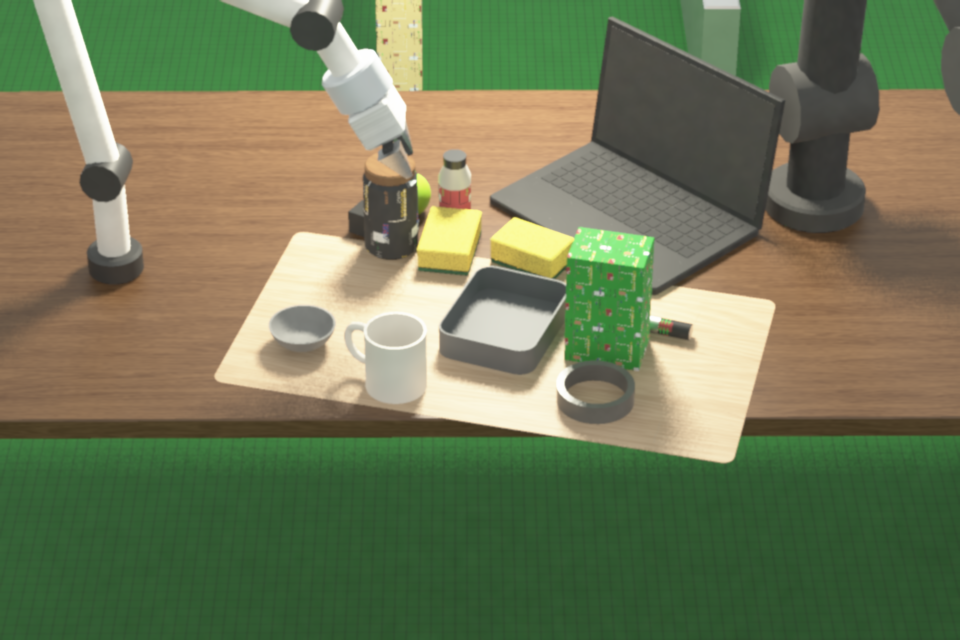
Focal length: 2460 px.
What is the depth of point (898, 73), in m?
4.78
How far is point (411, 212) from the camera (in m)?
3.13
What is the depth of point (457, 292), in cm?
310.8
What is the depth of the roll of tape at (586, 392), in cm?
290.7
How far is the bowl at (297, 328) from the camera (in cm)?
302.8
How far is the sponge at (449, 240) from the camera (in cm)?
316.3
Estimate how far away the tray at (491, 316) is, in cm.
308.6
